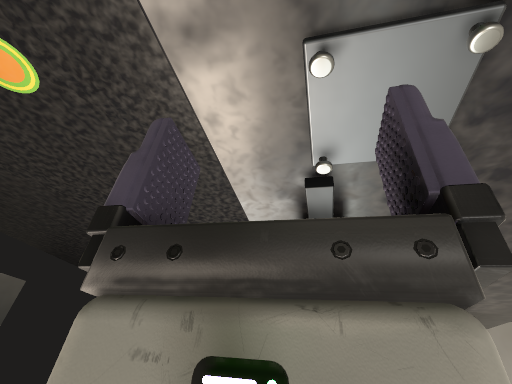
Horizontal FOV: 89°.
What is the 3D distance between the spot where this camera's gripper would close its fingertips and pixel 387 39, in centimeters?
21.8

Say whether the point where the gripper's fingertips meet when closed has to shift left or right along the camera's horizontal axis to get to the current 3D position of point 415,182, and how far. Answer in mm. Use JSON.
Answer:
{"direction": "right", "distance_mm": 39}

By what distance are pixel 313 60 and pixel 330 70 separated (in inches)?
0.83

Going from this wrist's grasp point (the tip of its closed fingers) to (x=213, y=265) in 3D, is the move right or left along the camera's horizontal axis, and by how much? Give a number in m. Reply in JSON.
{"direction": "left", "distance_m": 0.021}

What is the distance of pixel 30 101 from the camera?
5.242 ft

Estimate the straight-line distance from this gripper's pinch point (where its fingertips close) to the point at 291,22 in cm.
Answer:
20.1

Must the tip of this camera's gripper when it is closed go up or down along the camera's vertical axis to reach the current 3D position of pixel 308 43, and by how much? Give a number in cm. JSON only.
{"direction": "up", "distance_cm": 12.6}

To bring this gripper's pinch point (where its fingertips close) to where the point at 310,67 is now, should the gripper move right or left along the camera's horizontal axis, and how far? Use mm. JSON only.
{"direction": "right", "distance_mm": 46}

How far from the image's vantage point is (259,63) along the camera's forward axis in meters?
0.304

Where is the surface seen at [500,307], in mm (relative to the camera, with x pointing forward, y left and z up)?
(1047, -981, -463)

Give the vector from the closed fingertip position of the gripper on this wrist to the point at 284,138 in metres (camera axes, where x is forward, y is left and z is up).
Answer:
(0.269, -0.033, 0.053)

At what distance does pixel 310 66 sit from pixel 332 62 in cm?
2.2

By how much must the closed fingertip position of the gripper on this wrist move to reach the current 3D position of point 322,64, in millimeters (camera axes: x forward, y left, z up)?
(136, -57, 101)

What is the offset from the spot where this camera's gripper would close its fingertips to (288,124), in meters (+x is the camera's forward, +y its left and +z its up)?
(0.246, -0.037, 0.069)

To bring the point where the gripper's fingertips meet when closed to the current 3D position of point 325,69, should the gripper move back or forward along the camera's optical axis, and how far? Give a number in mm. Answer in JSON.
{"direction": "forward", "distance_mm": 140}

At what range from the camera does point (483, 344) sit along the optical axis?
46 millimetres

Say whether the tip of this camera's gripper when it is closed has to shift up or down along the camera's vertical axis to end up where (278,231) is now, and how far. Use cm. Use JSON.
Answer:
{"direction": "down", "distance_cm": 3.8}

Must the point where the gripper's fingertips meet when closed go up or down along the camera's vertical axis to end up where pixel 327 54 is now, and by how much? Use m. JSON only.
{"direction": "up", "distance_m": 0.108}

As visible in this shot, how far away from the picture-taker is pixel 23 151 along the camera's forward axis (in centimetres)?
200.8

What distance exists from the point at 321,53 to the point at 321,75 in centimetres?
2.2
